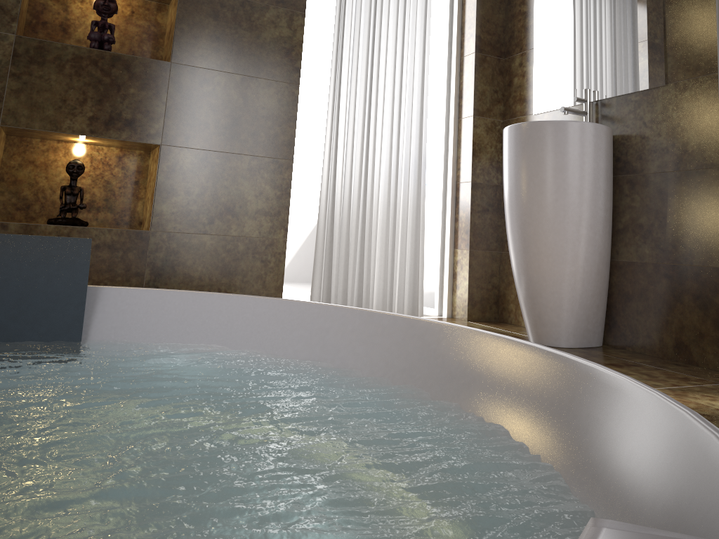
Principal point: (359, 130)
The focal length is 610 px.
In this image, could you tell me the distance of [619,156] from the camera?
8.60 ft

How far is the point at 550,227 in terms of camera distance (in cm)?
241

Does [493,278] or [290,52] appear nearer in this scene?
[290,52]

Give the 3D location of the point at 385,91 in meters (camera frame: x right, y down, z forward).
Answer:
(0.13, -0.19, 3.04)

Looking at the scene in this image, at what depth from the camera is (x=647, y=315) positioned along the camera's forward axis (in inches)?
94.4

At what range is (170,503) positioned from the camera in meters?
0.65

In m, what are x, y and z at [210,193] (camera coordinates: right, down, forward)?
(-0.64, 0.27, 2.60)

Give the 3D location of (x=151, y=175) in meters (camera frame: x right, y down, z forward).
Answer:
(-0.91, 0.20, 2.66)

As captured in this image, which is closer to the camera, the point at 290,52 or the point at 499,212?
the point at 290,52

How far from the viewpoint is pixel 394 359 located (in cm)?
131

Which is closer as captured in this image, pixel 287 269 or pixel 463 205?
pixel 463 205

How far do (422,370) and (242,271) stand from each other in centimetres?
151

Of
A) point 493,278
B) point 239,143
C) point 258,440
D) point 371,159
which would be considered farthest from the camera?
point 493,278

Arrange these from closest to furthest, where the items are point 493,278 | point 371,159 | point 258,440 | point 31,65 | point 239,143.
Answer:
point 258,440 → point 31,65 → point 239,143 → point 371,159 → point 493,278

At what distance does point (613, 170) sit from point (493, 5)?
1.24 meters

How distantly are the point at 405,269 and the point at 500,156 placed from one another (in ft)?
2.83

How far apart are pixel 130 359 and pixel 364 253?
1.61m

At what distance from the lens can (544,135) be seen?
2.47 meters

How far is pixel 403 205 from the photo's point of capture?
2959 millimetres

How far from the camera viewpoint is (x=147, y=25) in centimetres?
286

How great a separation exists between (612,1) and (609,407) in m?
2.32

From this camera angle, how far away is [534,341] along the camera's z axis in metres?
2.48

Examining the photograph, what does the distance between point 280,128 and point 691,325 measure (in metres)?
1.82
